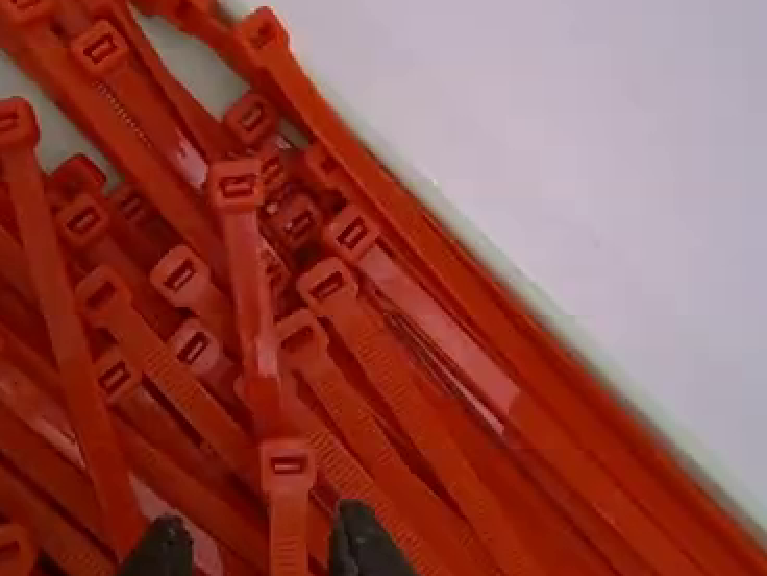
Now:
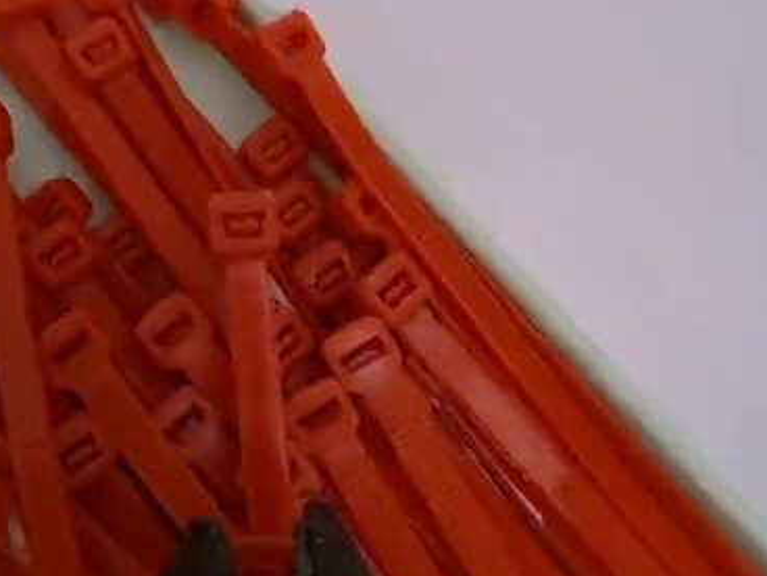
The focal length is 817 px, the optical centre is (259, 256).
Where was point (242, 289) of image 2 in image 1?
[238, 240]
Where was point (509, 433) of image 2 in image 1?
[447, 340]
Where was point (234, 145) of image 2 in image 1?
[216, 116]
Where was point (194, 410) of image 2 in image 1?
[199, 337]
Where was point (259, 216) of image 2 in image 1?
[249, 179]
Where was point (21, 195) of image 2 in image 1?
[48, 173]
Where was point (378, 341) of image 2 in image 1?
[339, 275]
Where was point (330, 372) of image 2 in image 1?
[303, 303]
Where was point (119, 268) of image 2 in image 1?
[131, 227]
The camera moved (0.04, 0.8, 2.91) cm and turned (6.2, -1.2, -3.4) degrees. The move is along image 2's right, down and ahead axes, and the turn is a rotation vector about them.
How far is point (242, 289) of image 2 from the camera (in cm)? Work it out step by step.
Same point in image 1: (238, 240)
Lens distortion: small
Corrected for the turn = (238, 240) rotated by (-6.2, 1.2, 3.4) degrees = (253, 328)
Disparity in y = 328 - 289 = 39 px
Pixels from centre = 328 - 256 = 72 px
Depth = (focal length · move down - pixels from centre · move ahead) / disparity = (817 · 0.8 - 72 · 2.91) / 39 = (653.6 - 209.52) / 39 = 444.08 / 39 = 11.4 cm
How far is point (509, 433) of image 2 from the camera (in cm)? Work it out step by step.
Same point in image 1: (447, 340)
Lens distortion: small
Corrected for the turn = (447, 340) rotated by (-6.2, 1.2, 3.4) degrees = (461, 443)
Disparity in x = 461 - 509 = -48 px
Pixels from centre = 461 - 259 = 202 px
Depth = (focal length · move right - pixels from centre · move ahead) / disparity = (817 · 0.04 - 202 · 2.91) / (-48) = (32.68 - 587.82) / (-48) = -555.14 / (-48) = 11.6 cm
